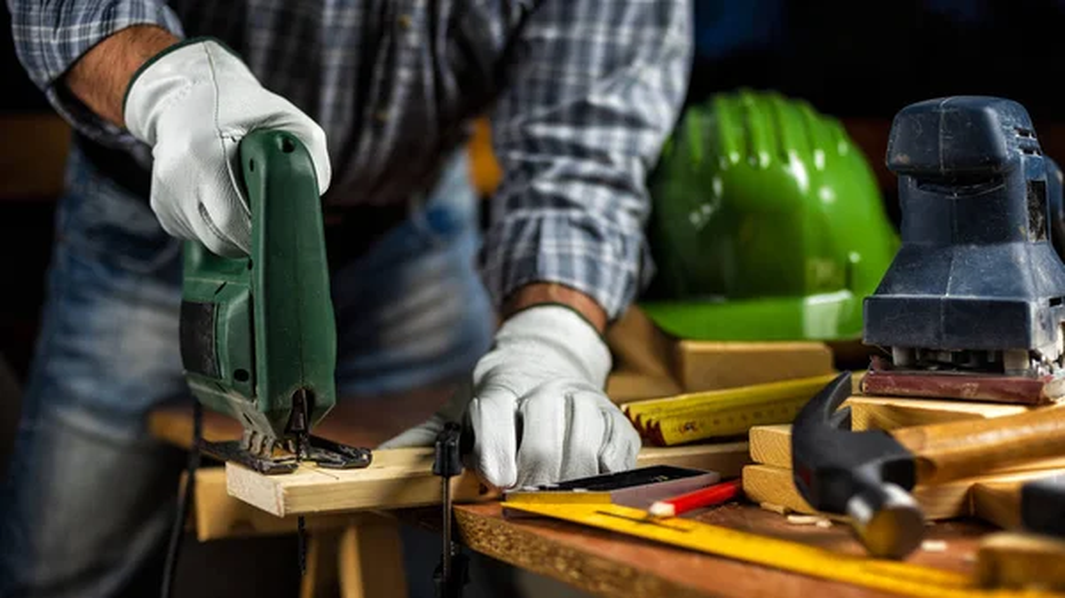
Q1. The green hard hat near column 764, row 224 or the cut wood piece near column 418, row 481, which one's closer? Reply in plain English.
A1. The cut wood piece is in front.

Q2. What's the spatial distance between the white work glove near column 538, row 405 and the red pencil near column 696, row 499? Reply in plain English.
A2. They're about 0.4 ft apart.

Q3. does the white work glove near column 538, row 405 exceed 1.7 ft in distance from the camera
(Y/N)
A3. Y.

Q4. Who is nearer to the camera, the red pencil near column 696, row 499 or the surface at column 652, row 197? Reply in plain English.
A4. Pretty sure it's the red pencil near column 696, row 499.

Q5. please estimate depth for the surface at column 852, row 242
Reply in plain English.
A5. That's 4.9 ft.

